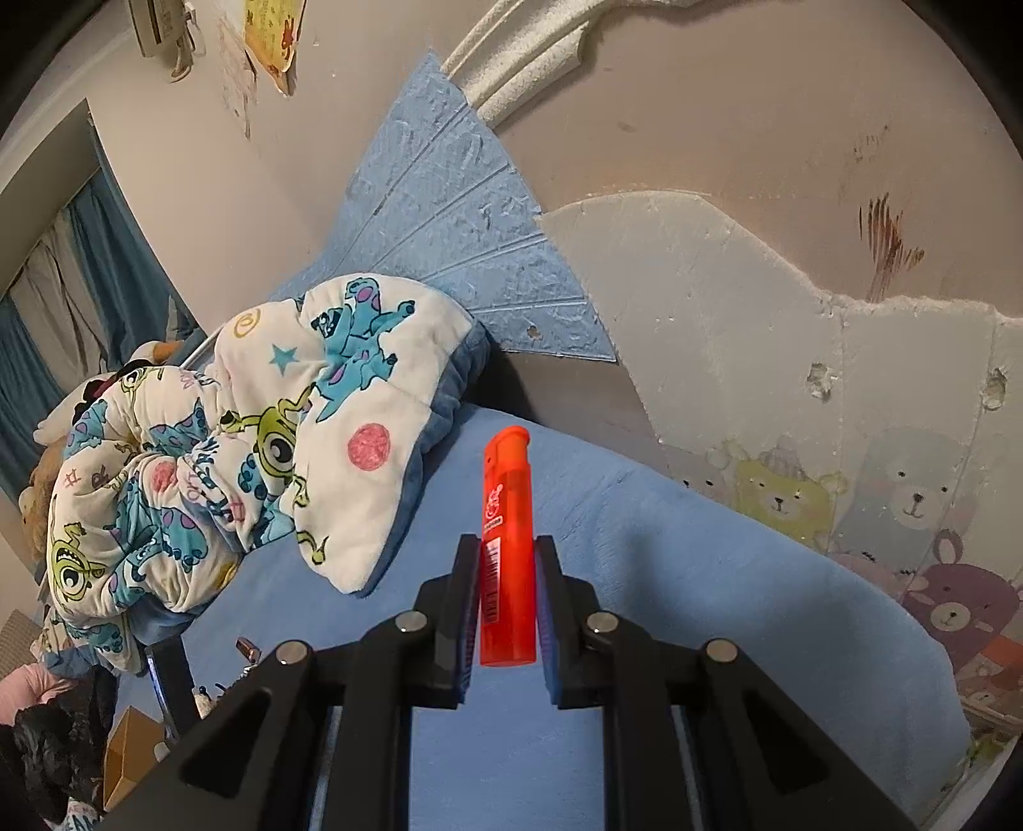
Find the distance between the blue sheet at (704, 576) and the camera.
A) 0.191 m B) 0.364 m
A
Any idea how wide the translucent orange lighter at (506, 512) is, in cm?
1.6 cm
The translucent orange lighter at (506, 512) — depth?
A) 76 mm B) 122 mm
B
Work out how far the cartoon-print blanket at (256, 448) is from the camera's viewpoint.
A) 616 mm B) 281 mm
A
